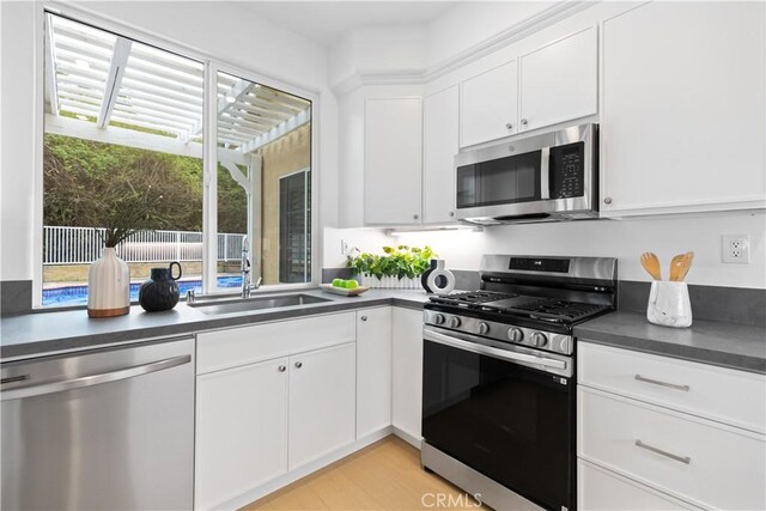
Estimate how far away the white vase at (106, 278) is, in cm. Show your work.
Edge pixels: (109, 247), (108, 317)
Actual span parallel to the image plane ≈ 31.7 cm
Span in pixels = √((109 - 108)² + (317 - 247)²) = 70 px
Focal length ≈ 360 px
Depth = focal length · actual span / span in pixels = 360 · 31.7 / 70 = 163.0 cm
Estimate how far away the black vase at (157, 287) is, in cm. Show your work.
Edge pixels: (160, 266), (160, 312)
Actual span parallel to the image plane ≈ 22.4 cm
Span in pixels = 312 - 266 = 46 px
Depth = focal length · actual span / span in pixels = 360 · 22.4 / 46 = 175.3 cm
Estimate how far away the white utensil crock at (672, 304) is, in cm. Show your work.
Edge pixels: (668, 280), (669, 327)
Actual span parallel to the image plane ≈ 18.8 cm
Span in pixels = √((669 - 668)² + (327 - 280)²) = 47 px
Depth = focal length · actual span / span in pixels = 360 · 18.8 / 47 = 144.0 cm
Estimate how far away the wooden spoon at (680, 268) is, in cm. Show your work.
Edge pixels: (686, 252), (678, 281)
Actual span parallel to the image plane ≈ 12.7 cm
Span in pixels = √((686 - 678)² + (281 - 252)²) = 30 px
Depth = focal length · actual span / span in pixels = 360 · 12.7 / 30 = 152.4 cm
